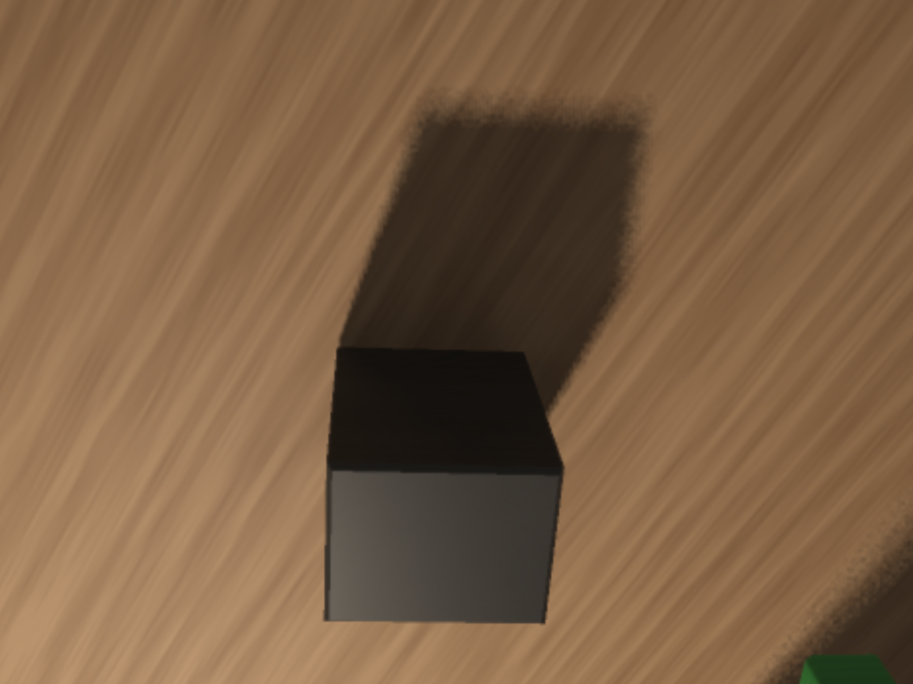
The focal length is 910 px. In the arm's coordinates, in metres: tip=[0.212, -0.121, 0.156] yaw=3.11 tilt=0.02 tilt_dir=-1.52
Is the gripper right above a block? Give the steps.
Block: at (438, 489)
Spot straight below the gripper: (374, 277)
Error right in the image: about 0.013 m
Error up in the image: about -0.026 m
Image right, in the arm's axes = (cos(yaw), sin(yaw)) = (cos(3.11), sin(3.11)) = (-1.000, 0.032)
Image up, in the arm's axes = (-sin(yaw), cos(yaw)) = (-0.032, -1.000)
Move = error right * image right + error up * image up = 0.013 * (-1.000, 0.032) + (-0.026) * (-0.032, -1.000) = (-0.012, 0.026) m
Target = tip + move = (0.212, -0.121) + (-0.012, 0.026) = (0.200, -0.095) m
Length of the move = sqrt((-0.012)^2 + 0.026^2) = 0.029 m
Lined up (within 0.02 m)? 0.029 >= 0.02, so no
